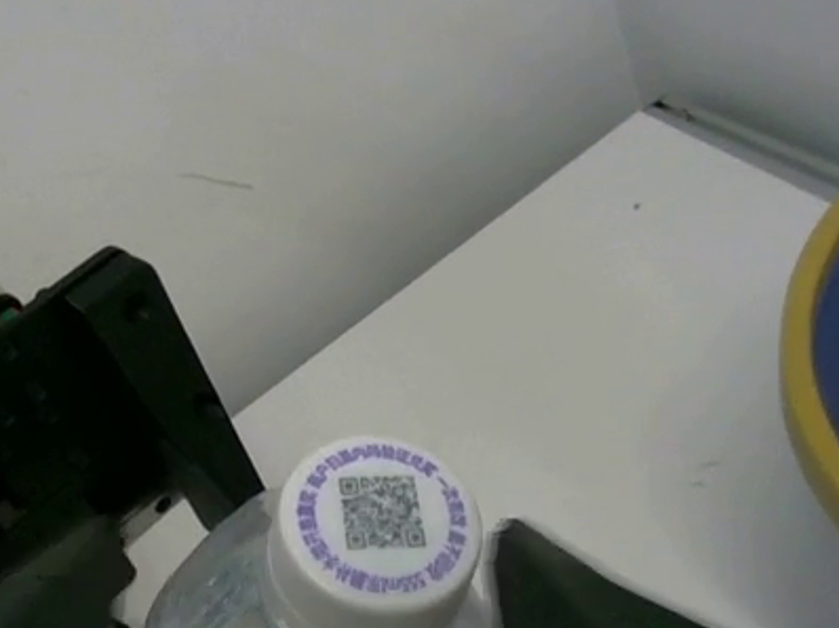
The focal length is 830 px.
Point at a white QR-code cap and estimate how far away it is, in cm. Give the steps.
Pixel: (378, 532)
Opposite edges: (275, 523), (473, 573)
Apparent size = √((473 - 275)² + (573 - 523)²) = 204 px
Actual size ≈ 2.9 cm
Depth = focal length · actual size / apparent size = 830 · 2.9 / 204 = 11.8 cm
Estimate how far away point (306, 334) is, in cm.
93.1
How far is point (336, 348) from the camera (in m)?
0.819
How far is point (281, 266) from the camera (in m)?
0.872
